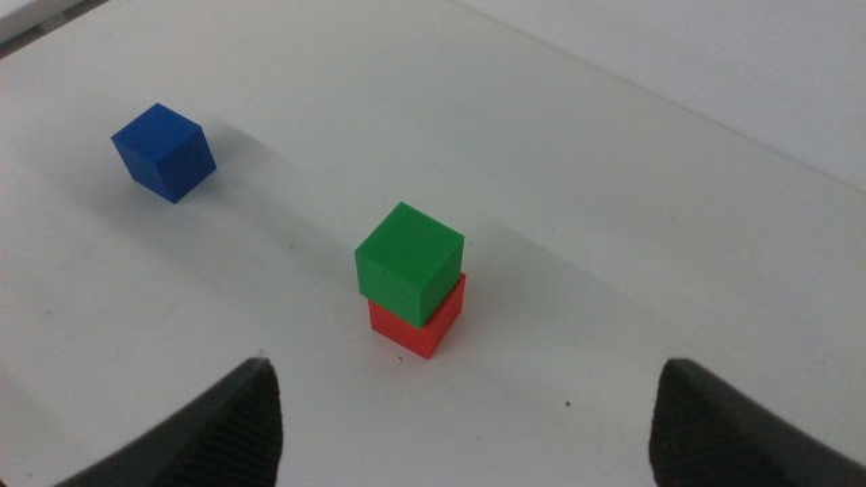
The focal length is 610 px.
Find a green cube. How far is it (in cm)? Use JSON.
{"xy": [410, 252], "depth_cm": 37.6}
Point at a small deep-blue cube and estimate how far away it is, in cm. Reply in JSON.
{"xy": [160, 144], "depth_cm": 48.2}
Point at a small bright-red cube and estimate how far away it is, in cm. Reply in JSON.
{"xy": [420, 338], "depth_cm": 42.5}
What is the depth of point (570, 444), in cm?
41.8
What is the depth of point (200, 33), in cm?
63.1
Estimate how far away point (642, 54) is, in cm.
59.3
